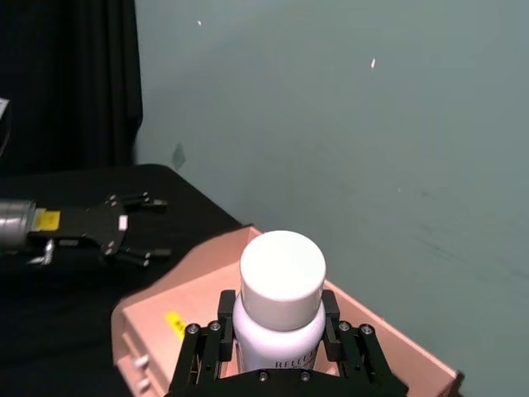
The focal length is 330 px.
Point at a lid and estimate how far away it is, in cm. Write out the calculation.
Position in the image: (282, 262)
Opposite edges: (282, 231), (282, 330)
Span in pixels = 330 - 231 = 99 px
Actual span ≈ 3.9 cm
Depth = focal length * actual span / span in pixels = 330 * 3.9 / 99 = 13.0 cm
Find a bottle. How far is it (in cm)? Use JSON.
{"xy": [278, 310], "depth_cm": 11.9}
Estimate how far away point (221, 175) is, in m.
0.75
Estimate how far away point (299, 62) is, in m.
0.53
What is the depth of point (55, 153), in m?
0.95
